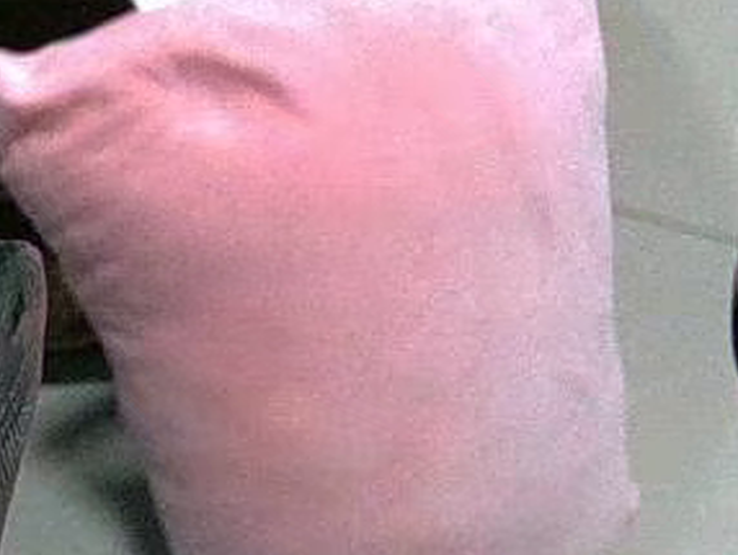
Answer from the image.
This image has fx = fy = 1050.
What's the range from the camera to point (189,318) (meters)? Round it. Roughly 0.39 meters from the viewpoint.
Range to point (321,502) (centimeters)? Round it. Maybe 43 centimeters.
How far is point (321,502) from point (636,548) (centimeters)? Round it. Looks like 28 centimeters.
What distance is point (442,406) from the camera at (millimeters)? 436 millimeters, roughly.
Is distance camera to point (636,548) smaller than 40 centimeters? No.
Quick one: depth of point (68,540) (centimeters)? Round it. Roughly 61 centimeters from the viewpoint.
